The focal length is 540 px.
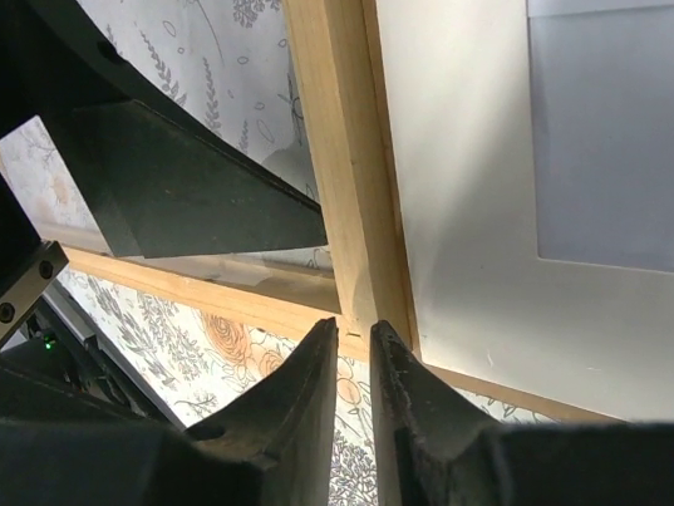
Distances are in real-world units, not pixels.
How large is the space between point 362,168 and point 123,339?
28.3 cm

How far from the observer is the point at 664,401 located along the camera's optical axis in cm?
11.3

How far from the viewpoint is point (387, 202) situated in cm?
14.6

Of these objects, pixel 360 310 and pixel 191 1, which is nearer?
pixel 360 310

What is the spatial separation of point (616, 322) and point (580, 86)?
0.050 metres

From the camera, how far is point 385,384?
0.320ft

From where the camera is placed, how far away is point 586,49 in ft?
0.332

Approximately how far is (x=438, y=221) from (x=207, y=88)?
108 millimetres

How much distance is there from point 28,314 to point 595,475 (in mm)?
175

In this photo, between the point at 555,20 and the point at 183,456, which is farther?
the point at 555,20

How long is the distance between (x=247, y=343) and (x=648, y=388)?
16.9 centimetres

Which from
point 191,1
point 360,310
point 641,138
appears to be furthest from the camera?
point 191,1

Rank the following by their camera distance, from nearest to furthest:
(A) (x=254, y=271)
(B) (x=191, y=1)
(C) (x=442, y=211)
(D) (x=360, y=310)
1. (C) (x=442, y=211)
2. (D) (x=360, y=310)
3. (B) (x=191, y=1)
4. (A) (x=254, y=271)

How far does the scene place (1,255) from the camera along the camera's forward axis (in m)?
0.164

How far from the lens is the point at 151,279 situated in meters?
0.261

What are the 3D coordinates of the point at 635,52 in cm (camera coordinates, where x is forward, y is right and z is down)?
(9.6, 5.4, -3.6)

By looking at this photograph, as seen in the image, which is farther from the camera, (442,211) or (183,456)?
(442,211)

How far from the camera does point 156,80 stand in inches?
8.76

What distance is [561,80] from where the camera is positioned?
106 mm

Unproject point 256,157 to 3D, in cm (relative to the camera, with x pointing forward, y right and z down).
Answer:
(19.1, -2.8, -3.3)

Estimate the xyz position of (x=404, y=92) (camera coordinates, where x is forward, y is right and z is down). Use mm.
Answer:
(133, 17, -39)

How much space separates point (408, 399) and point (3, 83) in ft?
0.461

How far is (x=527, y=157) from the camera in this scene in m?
0.116
